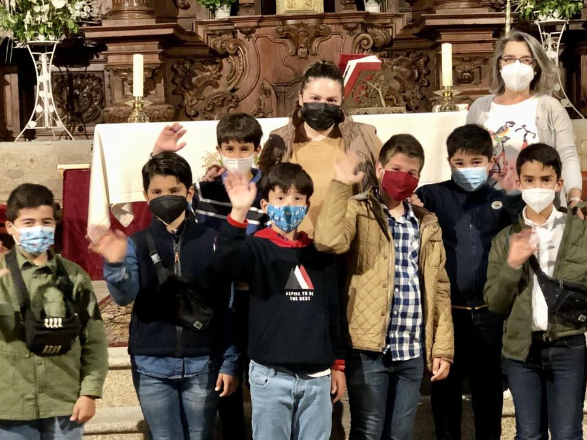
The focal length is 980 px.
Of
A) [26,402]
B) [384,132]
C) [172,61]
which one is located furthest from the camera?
[172,61]

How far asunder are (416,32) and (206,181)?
4.17 meters

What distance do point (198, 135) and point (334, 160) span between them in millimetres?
1828

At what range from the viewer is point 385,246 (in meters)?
3.39

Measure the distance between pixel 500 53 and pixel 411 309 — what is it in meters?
1.18

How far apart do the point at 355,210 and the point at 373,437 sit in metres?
0.79

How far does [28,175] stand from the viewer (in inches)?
290

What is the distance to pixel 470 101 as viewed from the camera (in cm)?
669

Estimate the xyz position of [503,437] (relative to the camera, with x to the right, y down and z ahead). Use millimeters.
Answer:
(918, 951, 4248)

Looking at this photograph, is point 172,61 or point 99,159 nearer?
point 99,159

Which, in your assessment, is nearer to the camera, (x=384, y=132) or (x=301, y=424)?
(x=301, y=424)

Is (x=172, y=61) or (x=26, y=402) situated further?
(x=172, y=61)

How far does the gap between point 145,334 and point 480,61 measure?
448cm

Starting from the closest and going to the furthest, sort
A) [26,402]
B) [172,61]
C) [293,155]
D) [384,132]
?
[26,402] → [293,155] → [384,132] → [172,61]

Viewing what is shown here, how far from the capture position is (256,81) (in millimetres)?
7703

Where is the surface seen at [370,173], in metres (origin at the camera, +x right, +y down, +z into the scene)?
(0.28, -0.17, 3.59)

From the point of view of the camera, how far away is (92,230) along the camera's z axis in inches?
138

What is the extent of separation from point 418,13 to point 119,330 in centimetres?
410

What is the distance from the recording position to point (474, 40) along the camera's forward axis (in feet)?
23.1

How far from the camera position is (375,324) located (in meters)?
3.33

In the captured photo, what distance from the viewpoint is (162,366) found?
328cm

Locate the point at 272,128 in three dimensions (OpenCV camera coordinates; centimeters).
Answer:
(-11, -48, 508)

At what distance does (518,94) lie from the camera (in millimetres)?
3949
